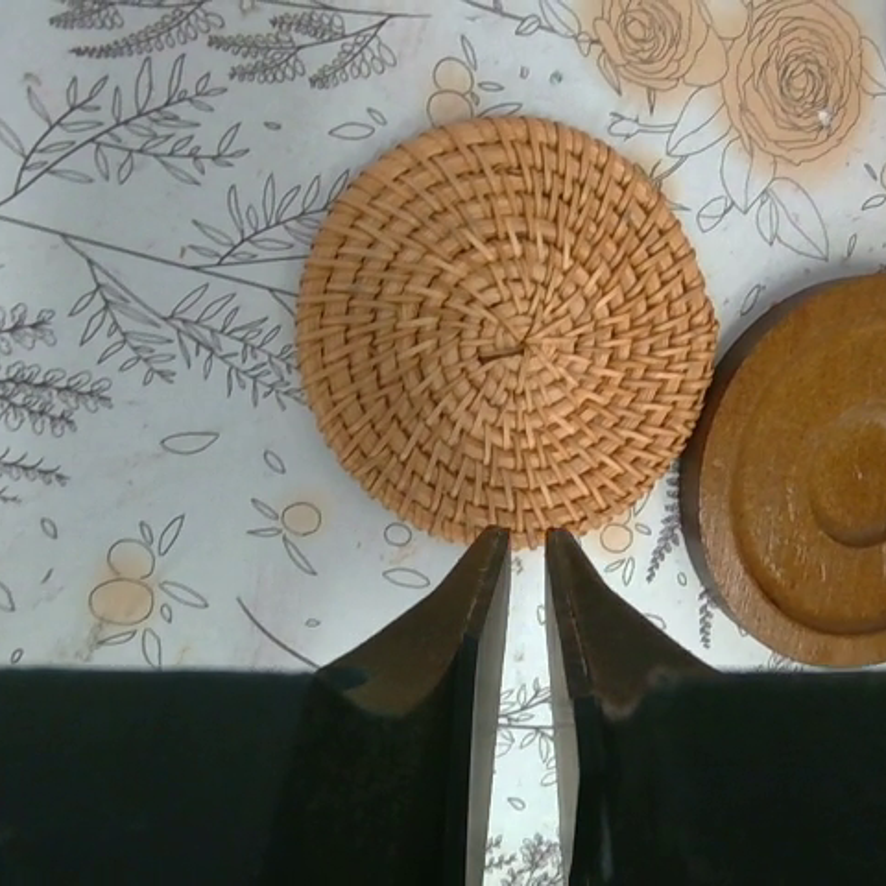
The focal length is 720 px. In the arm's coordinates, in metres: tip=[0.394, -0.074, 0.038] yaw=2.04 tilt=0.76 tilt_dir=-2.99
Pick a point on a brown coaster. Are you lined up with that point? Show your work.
Brown coaster: at (859, 462)
Going straight down, the gripper lands at: (497, 515)
Offset right in the picture ≈ 0.102 m
Offset up in the picture ≈ 0.009 m
Picture right, in the arm's axes = (cos(yaw), sin(yaw)) = (cos(2.04), sin(2.04)) = (-0.452, 0.892)
Picture up, in the arm's axes = (-sin(yaw), cos(yaw)) = (-0.892, -0.452)
Move = offset right × picture right + offset up × picture up = 0.102 × (-0.452, 0.892) + 0.009 × (-0.892, -0.452) = (-0.054, 0.087) m
Goal = tip + move = (0.394, -0.074) + (-0.054, 0.087) = (0.340, 0.013) m
Length of the move = √((-0.054)² + 0.087²) = 0.102 m
Lined up (within 0.02 m)? 0.102 ≥ 0.02, so no
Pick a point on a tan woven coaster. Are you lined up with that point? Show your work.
Tan woven coaster: at (506, 331)
Going straight down, the gripper lands at: (497, 515)
Offset right in the picture ≈ 0.003 m
Offset up in the picture ≈ 0.043 m
Picture right, in the arm's axes = (cos(yaw), sin(yaw)) = (cos(2.04), sin(2.04)) = (-0.452, 0.892)
Picture up, in the arm's axes = (-sin(yaw), cos(yaw)) = (-0.892, -0.452)
Move = offset right × picture right + offset up × picture up = 0.003 × (-0.452, 0.892) + 0.043 × (-0.892, -0.452) = (-0.040, -0.017) m
Goal = tip + move = (0.394, -0.074) + (-0.040, -0.017) = (0.354, -0.091) m
Length of the move = √((-0.040)² + (-0.017)²) = 0.043 m
Lined up (within 0.02 m)? 0.043 ≥ 0.02, so no
